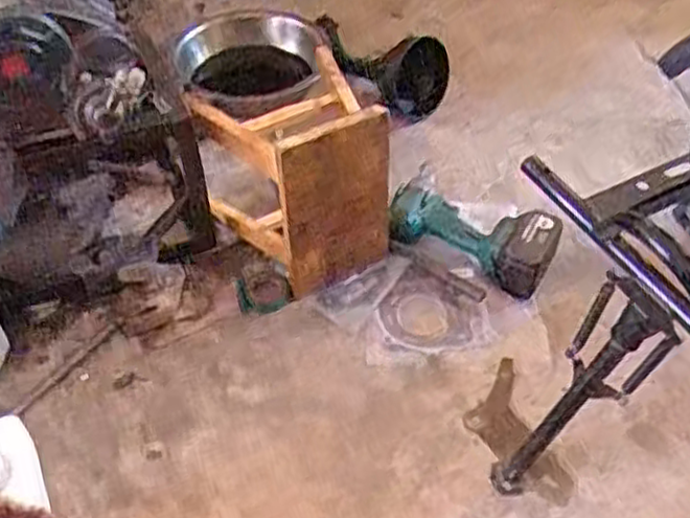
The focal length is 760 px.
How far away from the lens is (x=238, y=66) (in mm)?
1542

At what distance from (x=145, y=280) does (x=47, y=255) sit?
18.4 centimetres

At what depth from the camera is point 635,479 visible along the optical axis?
3.091 feet

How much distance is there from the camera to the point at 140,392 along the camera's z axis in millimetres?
1007

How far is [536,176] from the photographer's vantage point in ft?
2.698

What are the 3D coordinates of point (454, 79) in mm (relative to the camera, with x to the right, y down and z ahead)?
(200, -330, 1421)

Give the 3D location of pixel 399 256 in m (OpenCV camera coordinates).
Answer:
(0.082, -0.003, 1.158)

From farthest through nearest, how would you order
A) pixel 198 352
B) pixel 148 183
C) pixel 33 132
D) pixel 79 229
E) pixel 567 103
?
pixel 567 103 → pixel 148 183 → pixel 79 229 → pixel 198 352 → pixel 33 132

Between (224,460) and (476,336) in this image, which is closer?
(224,460)

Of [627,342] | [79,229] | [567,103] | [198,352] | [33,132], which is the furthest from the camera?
[567,103]

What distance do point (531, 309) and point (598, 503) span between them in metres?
0.282

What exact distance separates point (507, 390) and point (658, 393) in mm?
197

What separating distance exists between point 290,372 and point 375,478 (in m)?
0.187

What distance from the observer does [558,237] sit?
3.665 feet

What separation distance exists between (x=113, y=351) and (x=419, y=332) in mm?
428

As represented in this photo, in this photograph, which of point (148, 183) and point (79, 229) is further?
point (148, 183)

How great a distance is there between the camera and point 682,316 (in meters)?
0.738

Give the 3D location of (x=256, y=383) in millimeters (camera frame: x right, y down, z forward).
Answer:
(-118, 166, 1012)

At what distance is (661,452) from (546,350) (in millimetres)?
185

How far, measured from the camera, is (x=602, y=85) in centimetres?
148.6

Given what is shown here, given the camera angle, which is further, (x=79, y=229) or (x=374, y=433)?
(x=79, y=229)

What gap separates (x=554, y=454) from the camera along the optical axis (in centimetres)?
95.4

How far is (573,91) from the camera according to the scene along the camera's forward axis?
4.855 ft
